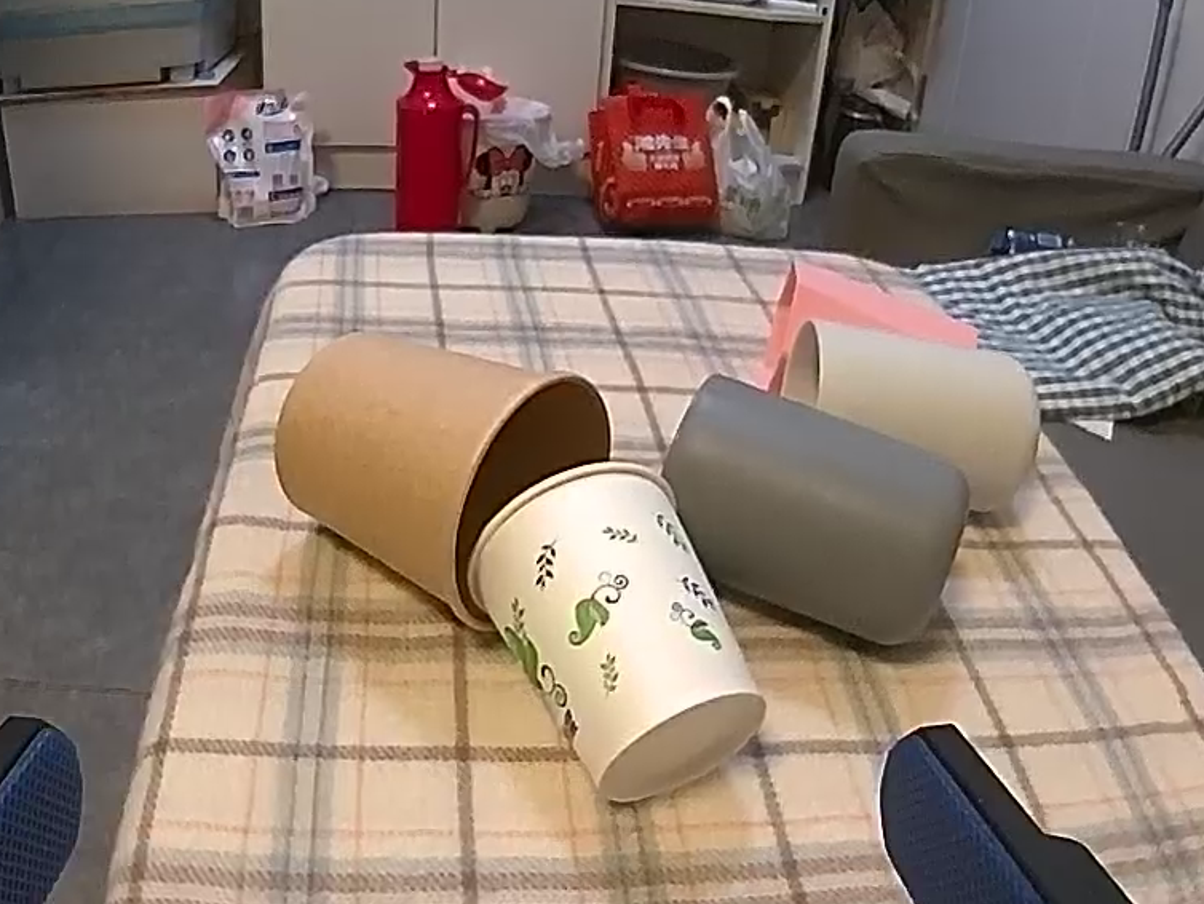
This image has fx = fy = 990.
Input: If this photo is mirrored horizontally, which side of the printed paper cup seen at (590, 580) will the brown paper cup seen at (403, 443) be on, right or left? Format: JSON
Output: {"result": "right"}
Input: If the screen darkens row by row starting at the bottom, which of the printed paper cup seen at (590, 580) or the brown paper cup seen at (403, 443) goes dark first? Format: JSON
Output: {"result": "the printed paper cup"}
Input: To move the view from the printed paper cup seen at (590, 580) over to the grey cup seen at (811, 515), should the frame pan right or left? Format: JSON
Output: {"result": "right"}
